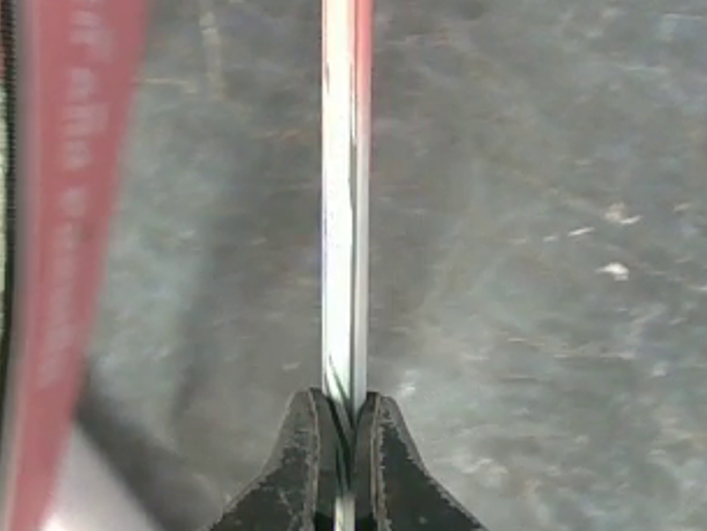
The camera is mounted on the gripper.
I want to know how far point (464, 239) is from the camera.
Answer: 414mm
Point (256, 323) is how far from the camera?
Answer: 440mm
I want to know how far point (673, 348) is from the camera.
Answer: 383mm
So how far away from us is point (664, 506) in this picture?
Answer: 379mm
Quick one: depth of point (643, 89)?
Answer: 397mm
